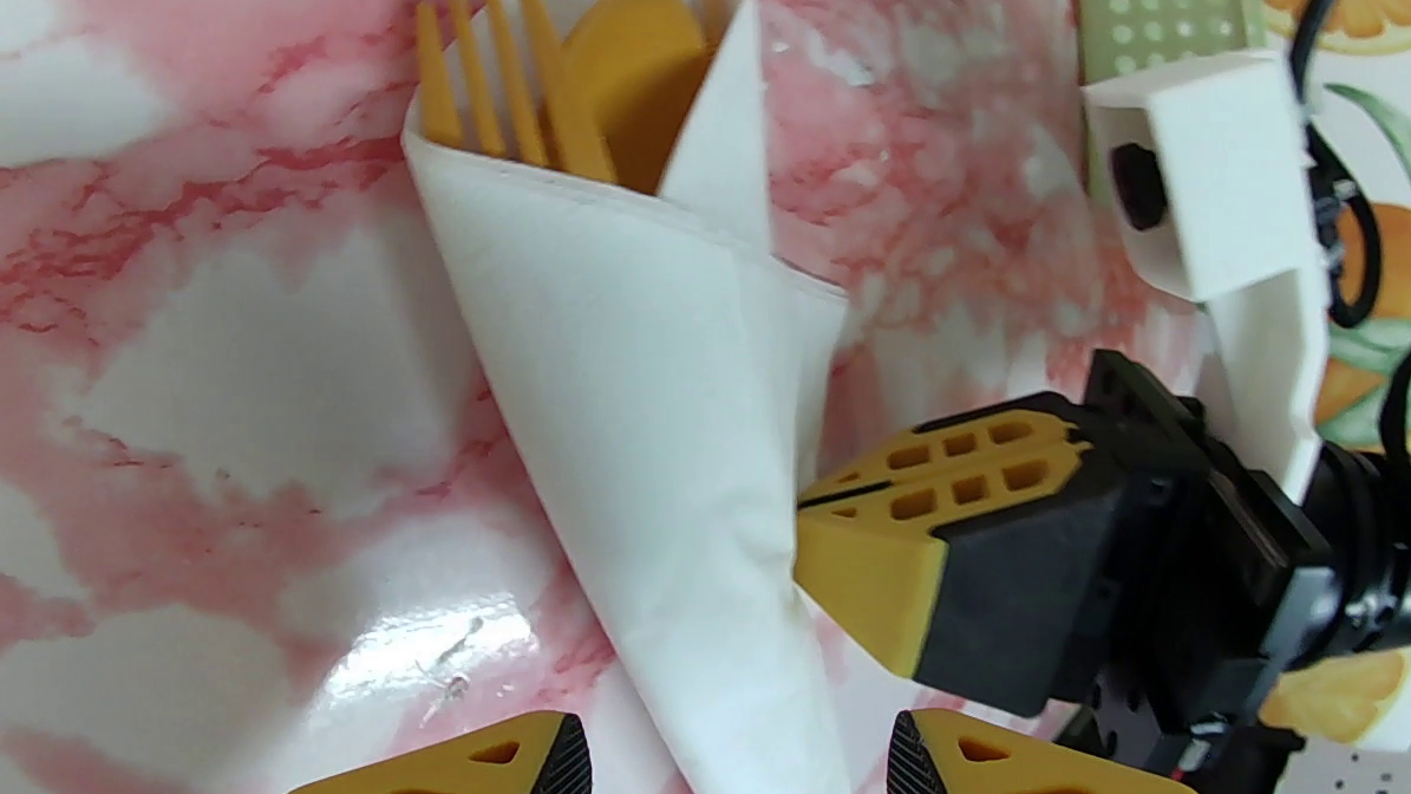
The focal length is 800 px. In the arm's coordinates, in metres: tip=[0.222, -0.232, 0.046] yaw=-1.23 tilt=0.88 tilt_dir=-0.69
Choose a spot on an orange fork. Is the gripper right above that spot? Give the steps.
Orange fork: at (478, 92)
Going straight down, the gripper lands at: (500, 621)
Error right in the image ≈ -0.010 m
Error up in the image ≈ 0.079 m
Image right, in the arm's axes = (cos(yaw), sin(yaw)) = (cos(-1.23), sin(-1.23)) = (0.334, -0.942)
Image up, in the arm's axes = (-sin(yaw), cos(yaw)) = (0.942, 0.334)
Move = error right · image right + error up · image up = -0.010 · (0.334, -0.942) + 0.079 · (0.942, 0.334) = (0.071, 0.036) m
Target = tip + move = (0.222, -0.232) + (0.071, 0.036) = (0.293, -0.196) m
Length of the move = √(0.071² + 0.036²) = 0.080 m
Lined up (within 0.02 m)? 0.080 ≥ 0.02, so no
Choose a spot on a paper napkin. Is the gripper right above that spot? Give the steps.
Paper napkin: at (660, 382)
Going straight down, the gripper lands at: (500, 621)
Error right in the image ≈ 0.014 m
Error up in the image ≈ 0.040 m
Image right, in the arm's axes = (cos(yaw), sin(yaw)) = (cos(-1.23), sin(-1.23)) = (0.334, -0.942)
Image up, in the arm's axes = (-sin(yaw), cos(yaw)) = (0.942, 0.334)
Move = error right · image right + error up · image up = 0.014 · (0.334, -0.942) + 0.040 · (0.942, 0.334) = (0.042, 0.000) m
Target = tip + move = (0.222, -0.232) + (0.042, 0.000) = (0.264, -0.232) m
Length of the move = √(0.042² + 0.000²) = 0.042 m
Lined up (within 0.02 m)? 0.042 ≥ 0.02, so no
